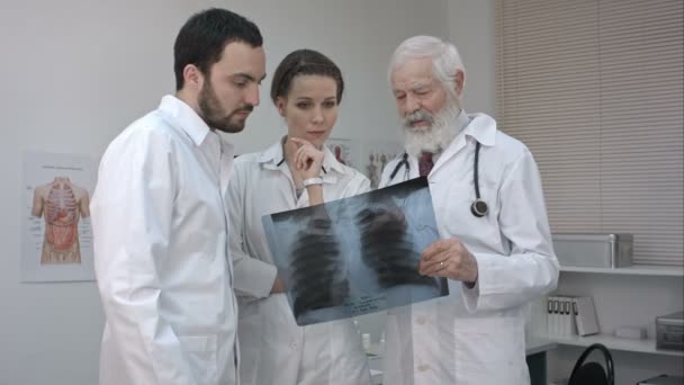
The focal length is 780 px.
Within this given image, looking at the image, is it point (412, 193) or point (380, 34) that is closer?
point (412, 193)

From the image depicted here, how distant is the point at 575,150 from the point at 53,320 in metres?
3.23

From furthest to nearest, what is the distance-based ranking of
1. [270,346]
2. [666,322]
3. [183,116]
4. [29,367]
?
[666,322] → [29,367] → [270,346] → [183,116]

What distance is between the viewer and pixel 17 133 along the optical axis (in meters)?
2.90

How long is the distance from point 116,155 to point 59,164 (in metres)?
1.60

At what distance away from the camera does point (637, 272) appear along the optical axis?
165 inches

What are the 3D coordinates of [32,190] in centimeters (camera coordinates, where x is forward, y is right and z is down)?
(294, -117, -1)

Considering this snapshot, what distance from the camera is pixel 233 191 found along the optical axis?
2.17 m

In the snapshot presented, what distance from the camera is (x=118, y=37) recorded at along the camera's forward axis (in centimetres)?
324

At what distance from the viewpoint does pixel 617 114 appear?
4.65 meters

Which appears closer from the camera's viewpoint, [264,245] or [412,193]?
[412,193]

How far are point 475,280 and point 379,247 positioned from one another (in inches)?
9.4

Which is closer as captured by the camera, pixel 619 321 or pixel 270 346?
pixel 270 346

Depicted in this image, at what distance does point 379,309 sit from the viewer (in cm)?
188

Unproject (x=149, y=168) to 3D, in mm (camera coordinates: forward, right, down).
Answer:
(1558, -387, -49)

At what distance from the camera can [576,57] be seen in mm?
4824

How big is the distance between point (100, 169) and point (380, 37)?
327 centimetres

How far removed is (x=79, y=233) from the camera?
3076 millimetres

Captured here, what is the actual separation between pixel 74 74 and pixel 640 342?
130 inches

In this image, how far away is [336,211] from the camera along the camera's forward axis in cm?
184

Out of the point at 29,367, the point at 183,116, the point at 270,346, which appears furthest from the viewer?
the point at 29,367

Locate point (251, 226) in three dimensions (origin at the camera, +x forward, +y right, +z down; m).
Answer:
(2.17, -0.25, 0.10)

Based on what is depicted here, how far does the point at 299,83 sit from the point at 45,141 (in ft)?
4.26
